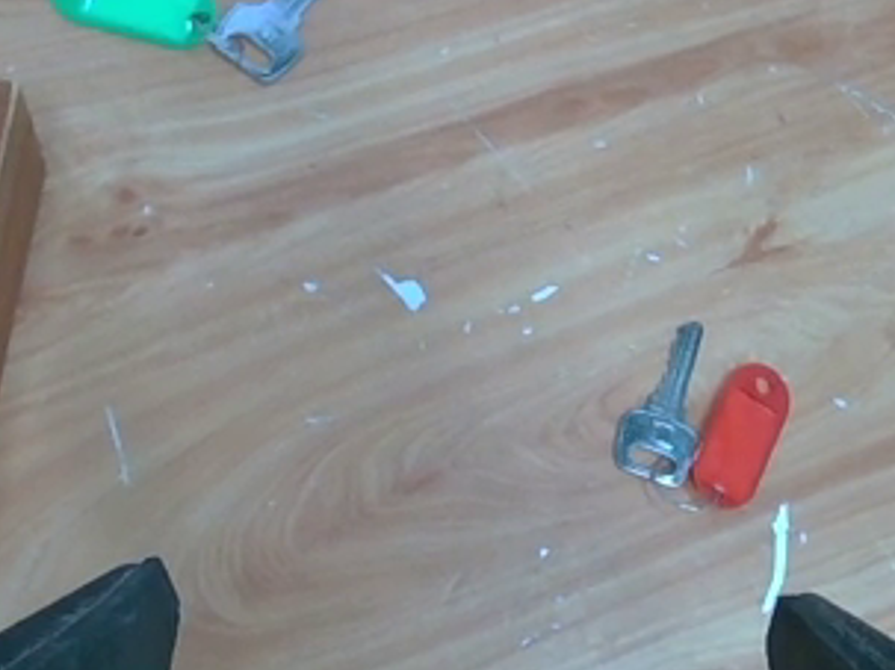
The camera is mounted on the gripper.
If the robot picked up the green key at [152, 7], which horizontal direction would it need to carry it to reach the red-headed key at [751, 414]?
Right.
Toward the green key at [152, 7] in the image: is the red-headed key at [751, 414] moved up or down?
Up.
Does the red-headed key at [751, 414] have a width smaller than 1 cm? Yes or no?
No.
